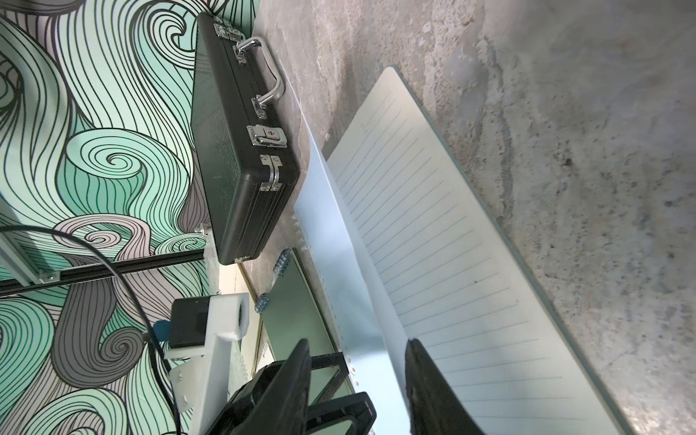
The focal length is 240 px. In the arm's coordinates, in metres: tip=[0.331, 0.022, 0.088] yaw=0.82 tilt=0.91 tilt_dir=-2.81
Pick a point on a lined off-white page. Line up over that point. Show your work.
Lined off-white page: at (465, 299)
Spot straight below the gripper: (460, 295)
Offset right in the picture ~ 0.003 m
Offset up in the picture ~ -0.002 m
Picture right, in the arm's axes = (cos(yaw), sin(yaw)) = (cos(0.82), sin(0.82)) = (0.682, 0.731)
Picture up, in the arm's axes = (-sin(yaw), cos(yaw)) = (-0.731, 0.682)
Move = offset right * picture right + offset up * picture up = 0.003 * (0.682, 0.731) + (-0.002) * (-0.731, 0.682) = (0.004, 0.001) m
New position = tip + move = (0.331, 0.022) + (0.004, 0.001) = (0.335, 0.023) m
Length of the move = sqrt(0.004**2 + 0.001**2) = 0.004 m
Already lined up (within 0.02 m)? 0.004 < 0.02, so yes
